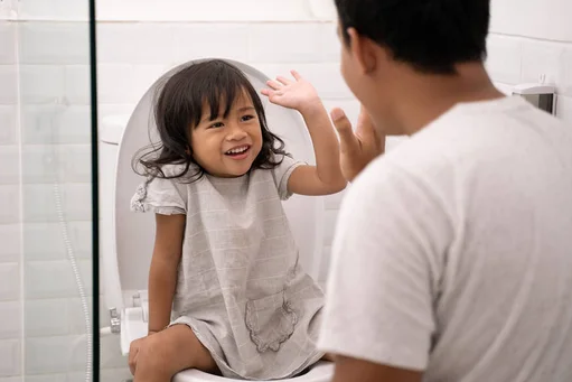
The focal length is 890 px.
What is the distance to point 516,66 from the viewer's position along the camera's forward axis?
1821 mm

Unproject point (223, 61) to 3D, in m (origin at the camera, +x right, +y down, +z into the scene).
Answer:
(-0.12, -0.25, 1.75)

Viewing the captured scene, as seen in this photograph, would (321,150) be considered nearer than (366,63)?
No

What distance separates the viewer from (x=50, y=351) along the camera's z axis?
1298 mm

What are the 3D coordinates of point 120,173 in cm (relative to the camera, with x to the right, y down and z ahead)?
(-33, -4, 175)

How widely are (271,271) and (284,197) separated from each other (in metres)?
0.15

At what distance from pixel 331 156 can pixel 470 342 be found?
879mm

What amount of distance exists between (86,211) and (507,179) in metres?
0.42

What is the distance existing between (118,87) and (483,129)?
4.52ft

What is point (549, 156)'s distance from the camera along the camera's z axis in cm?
87

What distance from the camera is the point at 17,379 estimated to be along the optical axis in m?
2.16

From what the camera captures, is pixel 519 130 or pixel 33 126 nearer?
pixel 519 130

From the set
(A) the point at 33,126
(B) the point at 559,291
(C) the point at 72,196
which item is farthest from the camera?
(A) the point at 33,126

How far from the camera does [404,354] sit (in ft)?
2.63

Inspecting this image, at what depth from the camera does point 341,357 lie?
32.9 inches

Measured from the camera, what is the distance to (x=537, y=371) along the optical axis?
87 centimetres

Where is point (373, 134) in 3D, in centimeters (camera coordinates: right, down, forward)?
(13, -9, 138)

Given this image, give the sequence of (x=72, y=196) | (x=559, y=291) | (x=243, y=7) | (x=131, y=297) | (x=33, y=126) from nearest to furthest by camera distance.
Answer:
(x=559, y=291) → (x=72, y=196) → (x=33, y=126) → (x=131, y=297) → (x=243, y=7)

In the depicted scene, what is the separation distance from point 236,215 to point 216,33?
609 millimetres

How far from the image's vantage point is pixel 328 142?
1.70 metres

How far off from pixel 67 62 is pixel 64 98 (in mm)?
77

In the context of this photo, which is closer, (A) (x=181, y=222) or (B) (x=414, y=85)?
(B) (x=414, y=85)

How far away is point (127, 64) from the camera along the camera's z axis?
209cm
